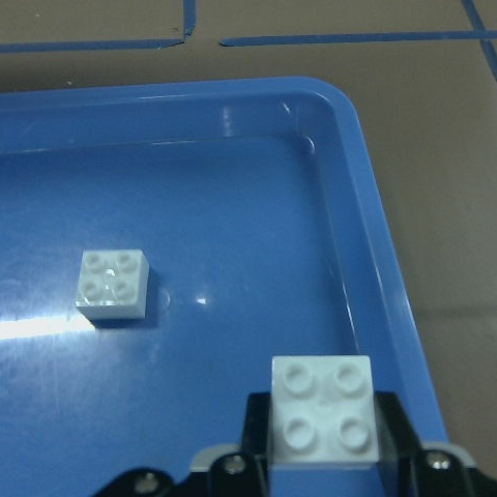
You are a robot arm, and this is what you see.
From the image, the width of the block seen at (113, 274) is estimated at 3.4 centimeters.
The tray is at a depth of 31.4 centimeters.
The camera is separated from the block seen at (113, 274) by 25.6 centimeters.
